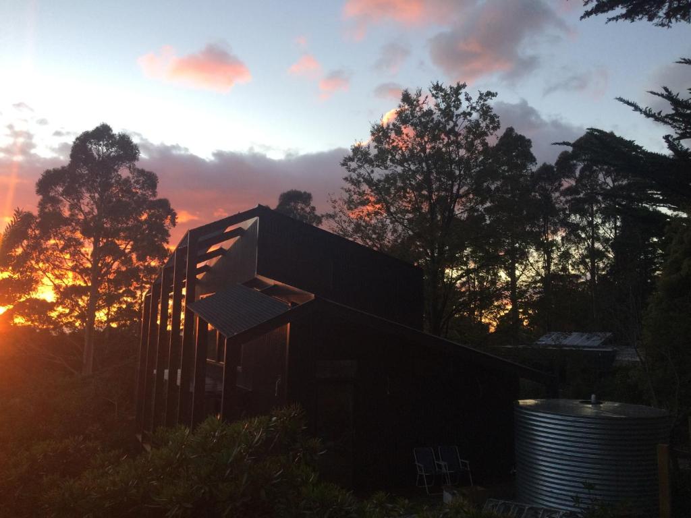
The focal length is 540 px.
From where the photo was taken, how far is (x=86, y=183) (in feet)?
94.4

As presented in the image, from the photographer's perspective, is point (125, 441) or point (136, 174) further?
point (136, 174)

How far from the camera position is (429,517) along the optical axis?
3.40 meters

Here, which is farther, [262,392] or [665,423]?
[262,392]

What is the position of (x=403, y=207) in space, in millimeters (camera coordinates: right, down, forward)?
(2472, -2186, 22656)

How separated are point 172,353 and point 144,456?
9.29 m

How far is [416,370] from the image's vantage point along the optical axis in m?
11.4

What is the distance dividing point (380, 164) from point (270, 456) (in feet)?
65.6

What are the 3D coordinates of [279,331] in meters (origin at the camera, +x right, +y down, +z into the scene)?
(-1.45, 1.58, 11.66)

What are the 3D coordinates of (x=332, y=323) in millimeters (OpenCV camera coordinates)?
(-267, 1306, 10844)

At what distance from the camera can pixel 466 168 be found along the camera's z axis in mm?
22016

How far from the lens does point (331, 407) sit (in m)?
10.6

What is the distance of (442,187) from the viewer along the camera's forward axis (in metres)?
22.3

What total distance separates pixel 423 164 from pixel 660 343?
41.1 feet

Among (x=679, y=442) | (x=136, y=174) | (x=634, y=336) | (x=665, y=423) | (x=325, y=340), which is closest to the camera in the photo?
(x=665, y=423)

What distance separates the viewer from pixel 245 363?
47.1ft

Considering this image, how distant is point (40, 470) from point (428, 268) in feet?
57.1

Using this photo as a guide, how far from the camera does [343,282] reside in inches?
579

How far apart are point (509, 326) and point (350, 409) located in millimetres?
12412

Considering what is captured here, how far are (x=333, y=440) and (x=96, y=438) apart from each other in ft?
23.8

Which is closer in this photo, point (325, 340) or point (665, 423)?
point (665, 423)

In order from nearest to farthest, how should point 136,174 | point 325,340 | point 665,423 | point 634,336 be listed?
point 665,423 < point 325,340 < point 634,336 < point 136,174

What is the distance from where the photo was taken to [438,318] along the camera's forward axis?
21.9 metres
